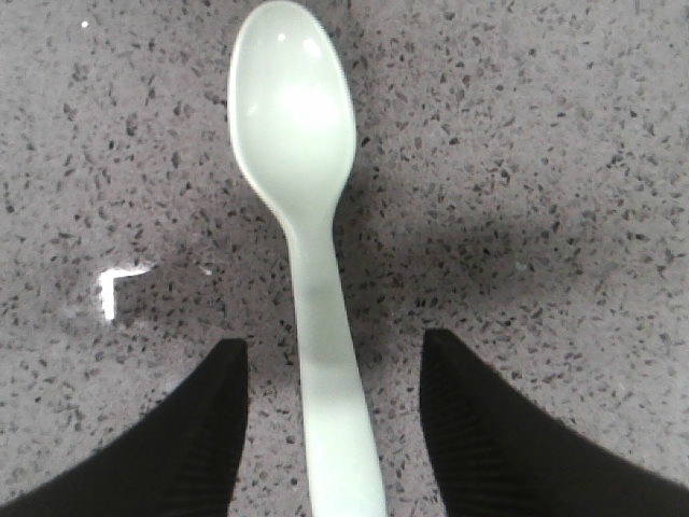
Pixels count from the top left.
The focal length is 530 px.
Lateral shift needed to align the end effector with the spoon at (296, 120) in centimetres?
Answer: 0.9 centimeters left
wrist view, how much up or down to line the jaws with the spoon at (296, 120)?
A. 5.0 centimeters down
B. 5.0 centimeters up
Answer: B
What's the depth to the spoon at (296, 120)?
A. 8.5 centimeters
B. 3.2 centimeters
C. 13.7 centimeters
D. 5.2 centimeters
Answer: C
